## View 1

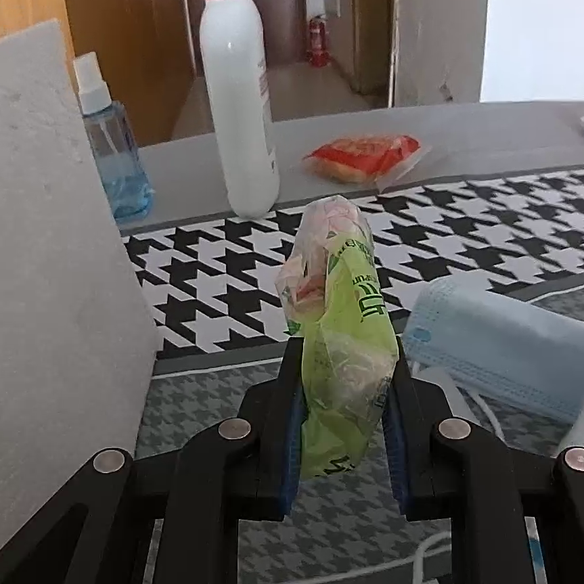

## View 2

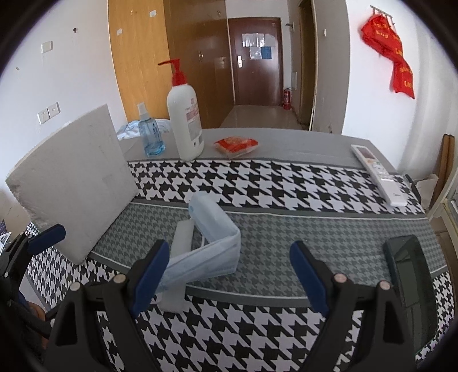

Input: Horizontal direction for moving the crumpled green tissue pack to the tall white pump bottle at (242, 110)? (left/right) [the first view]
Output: left
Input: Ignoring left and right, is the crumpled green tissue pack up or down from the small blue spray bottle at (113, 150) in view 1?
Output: down
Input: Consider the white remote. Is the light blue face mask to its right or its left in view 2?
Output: left
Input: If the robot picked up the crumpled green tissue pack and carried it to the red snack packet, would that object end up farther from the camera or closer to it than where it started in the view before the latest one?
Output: farther
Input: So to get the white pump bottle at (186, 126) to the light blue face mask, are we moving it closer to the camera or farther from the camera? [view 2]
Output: closer
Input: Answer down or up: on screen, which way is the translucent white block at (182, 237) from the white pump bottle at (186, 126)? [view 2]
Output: down
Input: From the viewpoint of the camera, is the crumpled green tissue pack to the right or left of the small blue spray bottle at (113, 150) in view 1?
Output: right
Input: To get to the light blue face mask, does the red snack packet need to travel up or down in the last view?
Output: down
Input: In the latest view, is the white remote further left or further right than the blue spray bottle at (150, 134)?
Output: right
